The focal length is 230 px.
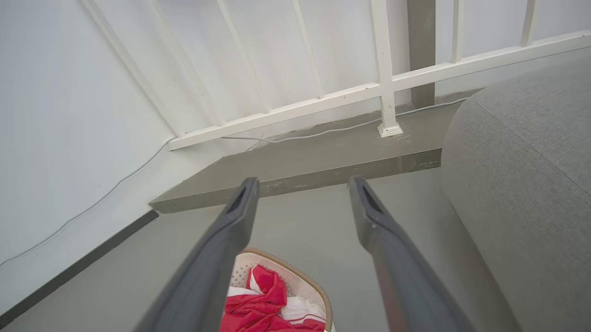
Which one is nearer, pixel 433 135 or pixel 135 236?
pixel 433 135

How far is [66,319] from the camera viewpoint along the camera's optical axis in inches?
27.22

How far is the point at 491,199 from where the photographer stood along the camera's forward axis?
323mm

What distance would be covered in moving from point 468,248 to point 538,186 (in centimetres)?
30.4

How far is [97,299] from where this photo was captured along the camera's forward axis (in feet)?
2.363

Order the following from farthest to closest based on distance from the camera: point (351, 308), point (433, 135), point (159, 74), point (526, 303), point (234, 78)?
point (234, 78) > point (159, 74) > point (433, 135) > point (351, 308) > point (526, 303)

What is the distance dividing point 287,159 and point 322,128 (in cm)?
23.1

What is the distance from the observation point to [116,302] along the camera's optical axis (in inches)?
27.03

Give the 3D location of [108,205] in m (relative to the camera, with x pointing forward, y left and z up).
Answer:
(0.875, 0.737, -0.163)

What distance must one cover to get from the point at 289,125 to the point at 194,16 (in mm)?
567

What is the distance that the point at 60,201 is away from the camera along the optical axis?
778 mm

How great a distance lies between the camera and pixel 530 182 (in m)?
0.259

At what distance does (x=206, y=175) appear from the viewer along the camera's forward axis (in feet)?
3.261

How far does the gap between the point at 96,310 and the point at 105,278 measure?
0.406 feet

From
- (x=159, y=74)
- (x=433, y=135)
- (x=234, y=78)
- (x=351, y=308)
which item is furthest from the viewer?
(x=234, y=78)

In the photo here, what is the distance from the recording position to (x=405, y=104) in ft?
3.087

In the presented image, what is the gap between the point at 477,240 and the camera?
0.386 m

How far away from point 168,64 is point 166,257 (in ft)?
2.307

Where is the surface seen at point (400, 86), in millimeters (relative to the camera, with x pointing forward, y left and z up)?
(696, -328, 241)

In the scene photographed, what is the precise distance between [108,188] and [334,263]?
2.903 ft

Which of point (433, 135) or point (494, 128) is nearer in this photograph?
point (494, 128)

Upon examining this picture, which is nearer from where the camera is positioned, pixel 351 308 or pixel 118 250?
pixel 351 308

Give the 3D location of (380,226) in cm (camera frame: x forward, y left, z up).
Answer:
(7.8, -3.0, -2.2)
